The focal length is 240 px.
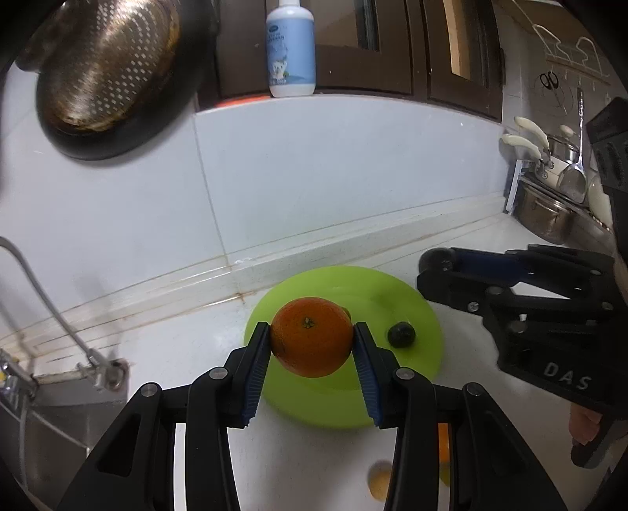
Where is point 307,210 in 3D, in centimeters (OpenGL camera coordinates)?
(-0.4, 7.5, -31.8)

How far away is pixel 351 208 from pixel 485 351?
0.882 feet

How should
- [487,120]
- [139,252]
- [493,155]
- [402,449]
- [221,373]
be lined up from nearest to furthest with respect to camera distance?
[402,449] < [221,373] < [139,252] < [487,120] < [493,155]

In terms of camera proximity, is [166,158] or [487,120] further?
[487,120]

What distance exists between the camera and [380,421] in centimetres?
6.3

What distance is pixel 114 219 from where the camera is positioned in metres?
0.214

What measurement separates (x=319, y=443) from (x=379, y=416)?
0.504ft

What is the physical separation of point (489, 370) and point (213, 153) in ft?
1.296

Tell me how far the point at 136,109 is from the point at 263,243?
9.11 inches

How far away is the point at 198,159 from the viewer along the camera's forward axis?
0.226m

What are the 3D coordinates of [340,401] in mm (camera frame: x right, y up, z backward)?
(27, -123, -194)

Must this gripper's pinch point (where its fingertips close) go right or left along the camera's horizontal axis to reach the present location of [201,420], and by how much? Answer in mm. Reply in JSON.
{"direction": "left", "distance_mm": 30}

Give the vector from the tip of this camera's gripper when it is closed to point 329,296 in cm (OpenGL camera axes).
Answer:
(2.3, -0.3, -18.0)

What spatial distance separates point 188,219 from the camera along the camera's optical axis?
25.9 cm

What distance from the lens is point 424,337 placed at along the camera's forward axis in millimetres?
236

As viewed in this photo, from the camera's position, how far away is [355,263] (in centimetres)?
37.3

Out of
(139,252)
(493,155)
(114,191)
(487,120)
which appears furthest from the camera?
(493,155)

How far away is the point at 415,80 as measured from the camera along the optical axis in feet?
1.030

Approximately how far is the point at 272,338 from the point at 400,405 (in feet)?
0.204

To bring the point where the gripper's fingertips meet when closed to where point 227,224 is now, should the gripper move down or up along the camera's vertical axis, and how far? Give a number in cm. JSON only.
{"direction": "up", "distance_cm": 8.7}

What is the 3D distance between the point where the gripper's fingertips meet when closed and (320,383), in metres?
0.117

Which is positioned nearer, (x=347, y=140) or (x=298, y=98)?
(x=298, y=98)

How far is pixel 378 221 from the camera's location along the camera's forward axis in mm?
376

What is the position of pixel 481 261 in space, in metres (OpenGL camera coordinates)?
(0.100, 0.003, -0.116)

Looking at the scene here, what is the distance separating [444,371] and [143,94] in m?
0.404

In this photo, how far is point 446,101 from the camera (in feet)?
1.169

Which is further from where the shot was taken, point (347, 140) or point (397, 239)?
point (397, 239)
